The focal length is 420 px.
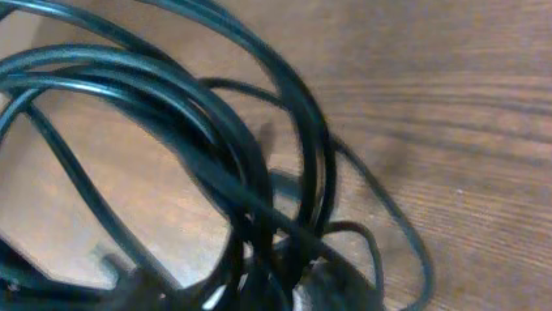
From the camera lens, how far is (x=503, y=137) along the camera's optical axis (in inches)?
7.40

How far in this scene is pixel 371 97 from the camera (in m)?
0.236

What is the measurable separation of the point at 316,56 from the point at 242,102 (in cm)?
6.6

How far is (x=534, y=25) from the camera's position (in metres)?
0.192

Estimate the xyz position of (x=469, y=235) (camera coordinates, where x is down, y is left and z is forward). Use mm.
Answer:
(33, -80, 186)

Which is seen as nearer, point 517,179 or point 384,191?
point 517,179

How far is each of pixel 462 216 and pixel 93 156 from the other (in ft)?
1.225

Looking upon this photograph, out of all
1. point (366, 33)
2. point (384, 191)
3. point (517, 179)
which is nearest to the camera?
point (517, 179)

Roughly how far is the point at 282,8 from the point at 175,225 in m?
0.179

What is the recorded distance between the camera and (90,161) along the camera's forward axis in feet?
1.451

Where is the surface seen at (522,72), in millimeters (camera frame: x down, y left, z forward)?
(-36, -106, 190)

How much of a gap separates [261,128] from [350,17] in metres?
0.090

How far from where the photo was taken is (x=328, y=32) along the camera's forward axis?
0.271 meters

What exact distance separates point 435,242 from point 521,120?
6.2 cm

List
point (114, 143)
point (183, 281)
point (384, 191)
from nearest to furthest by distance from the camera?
1. point (384, 191)
2. point (183, 281)
3. point (114, 143)

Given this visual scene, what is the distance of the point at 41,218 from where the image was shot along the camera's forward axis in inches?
19.11

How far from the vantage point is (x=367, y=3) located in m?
0.257

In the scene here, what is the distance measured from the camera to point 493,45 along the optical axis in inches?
7.92

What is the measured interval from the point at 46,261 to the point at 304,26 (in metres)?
0.370

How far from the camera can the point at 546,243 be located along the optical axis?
0.169 meters

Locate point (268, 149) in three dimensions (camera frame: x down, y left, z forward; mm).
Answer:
(-4, 6, 276)

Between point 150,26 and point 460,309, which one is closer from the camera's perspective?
point 460,309
